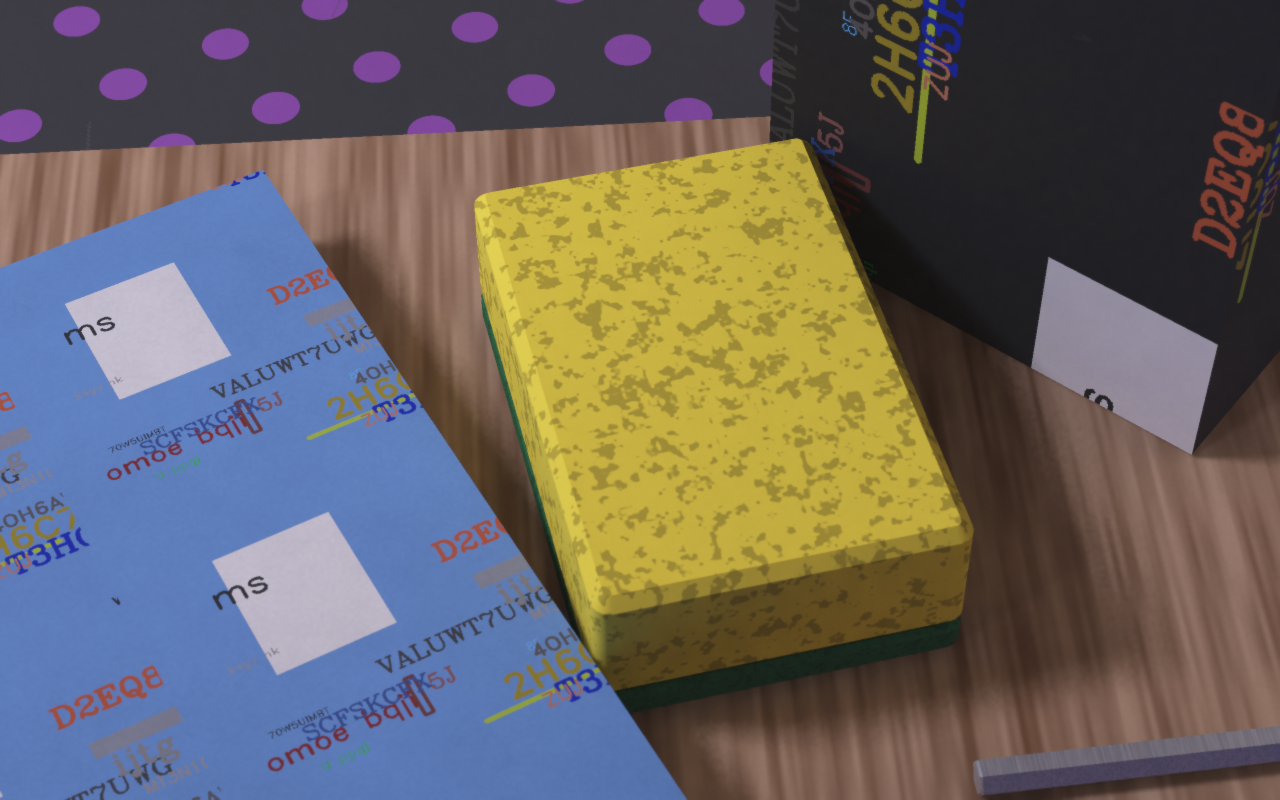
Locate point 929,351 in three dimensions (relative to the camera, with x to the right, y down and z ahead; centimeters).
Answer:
(5.1, -0.8, 45.7)

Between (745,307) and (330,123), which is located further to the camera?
(330,123)

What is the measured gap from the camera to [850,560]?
391 millimetres

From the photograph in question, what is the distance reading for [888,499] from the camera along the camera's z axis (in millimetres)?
397

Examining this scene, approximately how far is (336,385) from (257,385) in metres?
0.013

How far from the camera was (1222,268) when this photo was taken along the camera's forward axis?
1.338 ft

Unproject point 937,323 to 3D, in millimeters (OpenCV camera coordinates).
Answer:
(52, -14, 461)

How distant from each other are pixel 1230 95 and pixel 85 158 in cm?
21.8

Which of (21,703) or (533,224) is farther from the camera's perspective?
(533,224)

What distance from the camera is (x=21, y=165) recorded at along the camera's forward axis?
0.489 metres

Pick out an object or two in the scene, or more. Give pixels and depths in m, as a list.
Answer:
- sponge (718, 426): 0.407 m

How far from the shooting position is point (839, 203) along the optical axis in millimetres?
459

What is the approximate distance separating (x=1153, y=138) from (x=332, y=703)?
0.151 m

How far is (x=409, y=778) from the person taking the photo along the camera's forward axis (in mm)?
380

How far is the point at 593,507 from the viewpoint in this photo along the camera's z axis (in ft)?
1.300

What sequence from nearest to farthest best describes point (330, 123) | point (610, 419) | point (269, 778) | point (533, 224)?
point (269, 778) < point (610, 419) < point (533, 224) < point (330, 123)

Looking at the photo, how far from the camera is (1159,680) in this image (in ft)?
1.346

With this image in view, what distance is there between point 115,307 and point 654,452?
10.2cm
